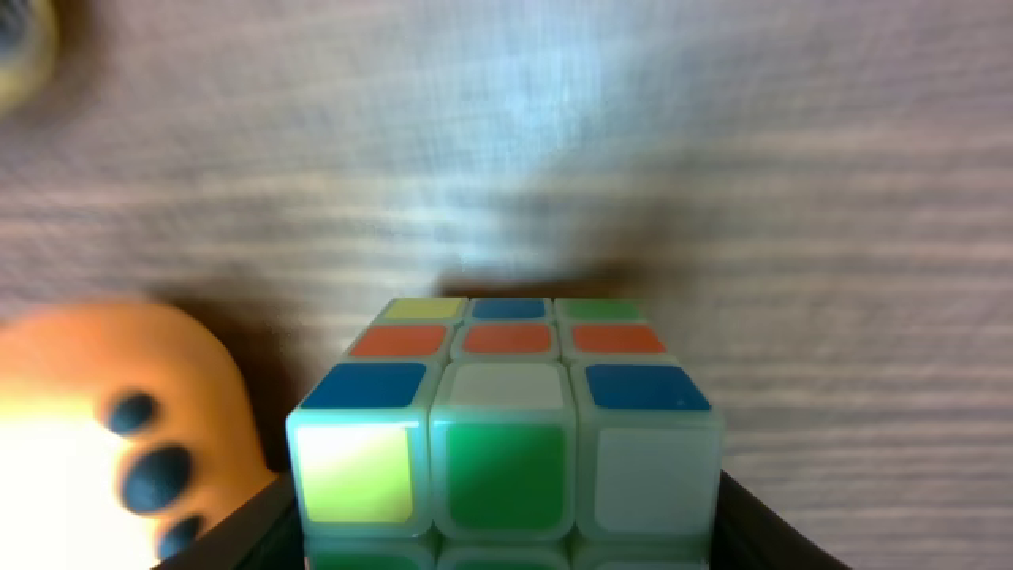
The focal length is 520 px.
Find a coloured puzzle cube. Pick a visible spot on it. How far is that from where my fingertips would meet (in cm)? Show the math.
Where the fingertips would meet: pixel (500, 471), depth ≈ 9.5 cm
Coloured puzzle cube: pixel (356, 426), depth ≈ 6.3 cm
Ahead = object depth − fingertip depth = 6.3 − 9.5 = -3.2 cm
Right of the fingertips ≈ -1.8 cm
Down from the fingertips ≈ -1.7 cm
Straight-line distance = √(ahead² + right² + down²) = √((-3.2)² + (-1.8)² + (-1.7)²) = 4.0 cm
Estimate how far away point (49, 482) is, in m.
0.10
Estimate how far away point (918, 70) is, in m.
0.12
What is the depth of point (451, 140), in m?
0.13
